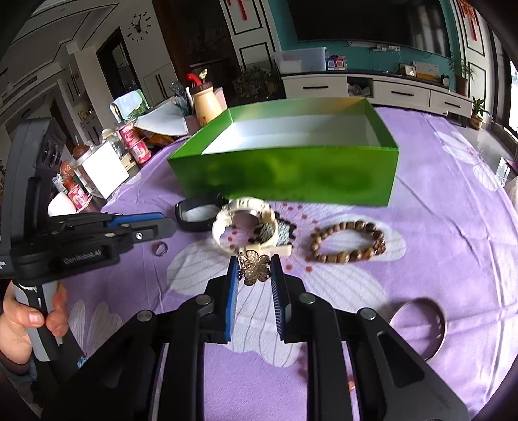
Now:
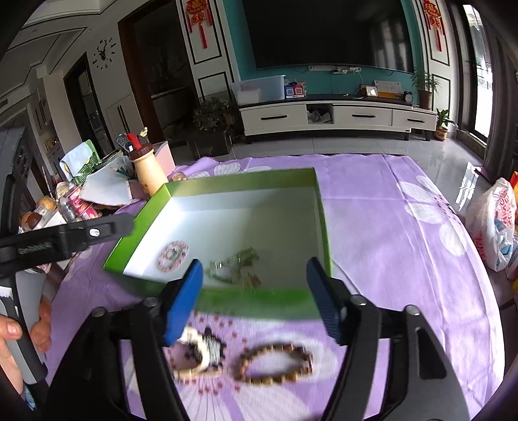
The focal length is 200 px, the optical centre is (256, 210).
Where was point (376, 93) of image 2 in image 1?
[414, 73]
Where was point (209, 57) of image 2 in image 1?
[250, 28]
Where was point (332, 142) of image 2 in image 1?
hidden
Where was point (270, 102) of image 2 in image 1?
[311, 72]
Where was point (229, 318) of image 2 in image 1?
[298, 203]
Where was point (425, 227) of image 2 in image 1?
[460, 163]
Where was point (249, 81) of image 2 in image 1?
[290, 51]
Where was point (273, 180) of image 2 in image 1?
[331, 106]
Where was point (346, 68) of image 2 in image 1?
[385, 46]
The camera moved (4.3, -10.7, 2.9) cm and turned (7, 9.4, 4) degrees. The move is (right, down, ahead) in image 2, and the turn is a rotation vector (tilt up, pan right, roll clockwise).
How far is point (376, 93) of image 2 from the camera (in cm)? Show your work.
Same point in image 1: (414, 73)
Lens distortion: too large to triangulate
Depth ≈ 146.9 cm
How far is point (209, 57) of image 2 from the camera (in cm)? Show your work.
Same point in image 1: (250, 28)
Lens distortion: too large to triangulate
Depth ≈ 158.2 cm
